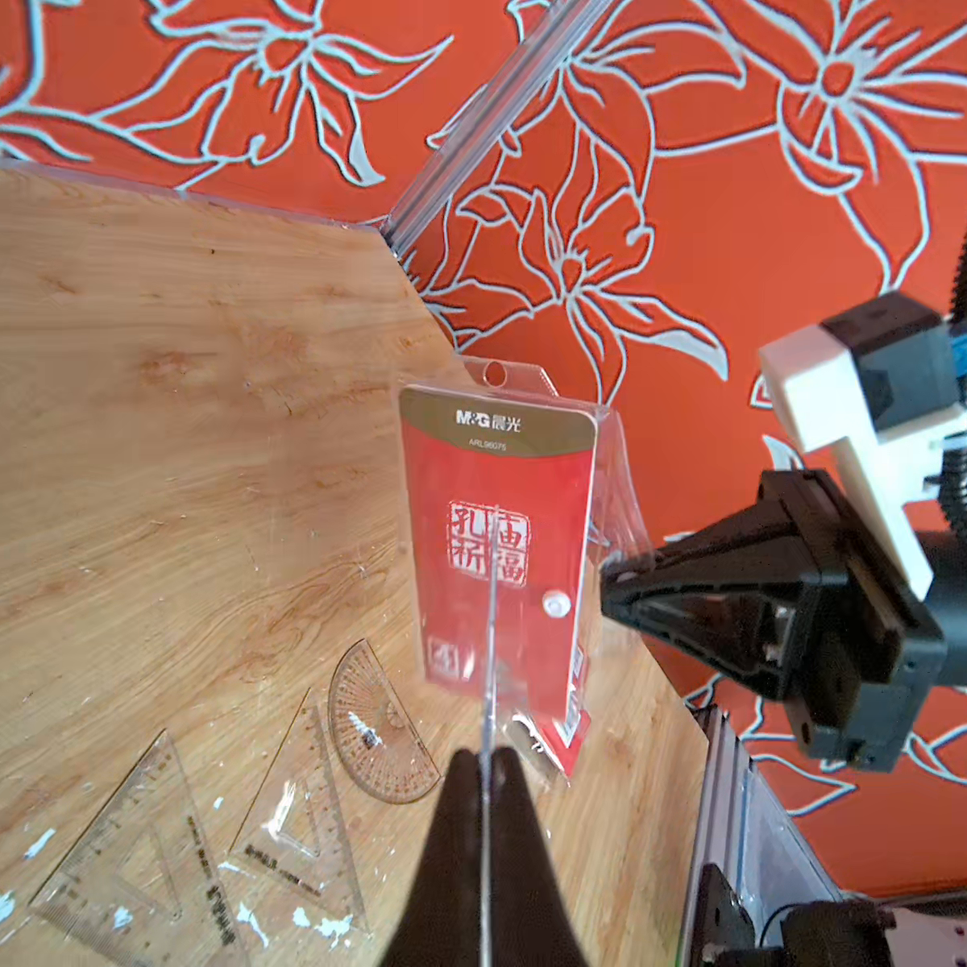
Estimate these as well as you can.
What distance is the red card at (499, 458) from the robot's fingertips (mm)?
Roughly 118 mm
